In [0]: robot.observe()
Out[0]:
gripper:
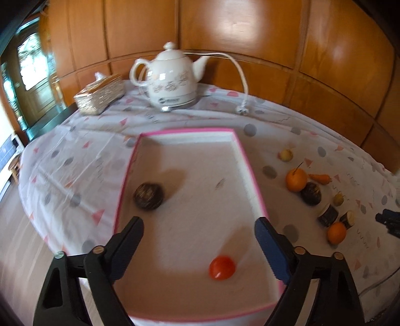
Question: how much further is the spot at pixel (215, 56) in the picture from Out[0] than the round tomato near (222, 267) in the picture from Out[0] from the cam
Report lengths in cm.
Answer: The distance from the camera to the spot at pixel (215, 56) in the picture from Out[0] exceeds that to the round tomato near (222, 267) in the picture from Out[0] by 24.0 cm.

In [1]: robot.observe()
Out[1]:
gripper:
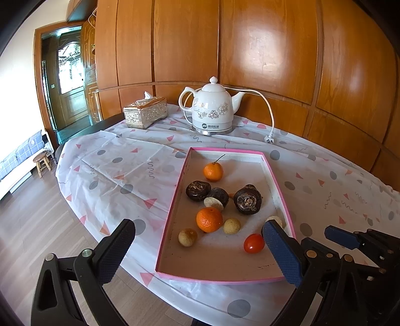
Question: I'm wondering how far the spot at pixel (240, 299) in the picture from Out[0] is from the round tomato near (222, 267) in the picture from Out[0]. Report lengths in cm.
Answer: Taking depth into account, the round tomato near (222, 267) in the picture from Out[0] and the spot at pixel (240, 299) in the picture from Out[0] are 5.5 cm apart.

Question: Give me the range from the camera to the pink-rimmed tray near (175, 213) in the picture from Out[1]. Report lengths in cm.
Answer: The pink-rimmed tray near (175, 213) in the picture from Out[1] has a depth from the camera of 24.8 cm.

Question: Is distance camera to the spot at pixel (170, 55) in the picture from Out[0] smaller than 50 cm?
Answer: Yes.

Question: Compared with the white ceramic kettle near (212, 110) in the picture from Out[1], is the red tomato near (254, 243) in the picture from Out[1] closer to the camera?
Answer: Yes.

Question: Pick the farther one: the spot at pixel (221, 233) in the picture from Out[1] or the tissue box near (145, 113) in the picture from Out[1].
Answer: Between the spot at pixel (221, 233) in the picture from Out[1] and the tissue box near (145, 113) in the picture from Out[1], the greater distance from the camera belongs to the tissue box near (145, 113) in the picture from Out[1].

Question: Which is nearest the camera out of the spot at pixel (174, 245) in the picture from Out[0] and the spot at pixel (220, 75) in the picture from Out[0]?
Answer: Comparing the spot at pixel (174, 245) in the picture from Out[0] with the spot at pixel (220, 75) in the picture from Out[0], the nearer to the camera is the spot at pixel (174, 245) in the picture from Out[0].

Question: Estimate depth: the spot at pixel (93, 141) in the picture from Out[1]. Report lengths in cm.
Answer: The camera sees the spot at pixel (93, 141) in the picture from Out[1] at a depth of 50.3 cm.

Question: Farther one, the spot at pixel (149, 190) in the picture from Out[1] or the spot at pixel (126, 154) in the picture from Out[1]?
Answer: Between the spot at pixel (149, 190) in the picture from Out[1] and the spot at pixel (126, 154) in the picture from Out[1], the object deeper in the scene is the spot at pixel (126, 154) in the picture from Out[1].

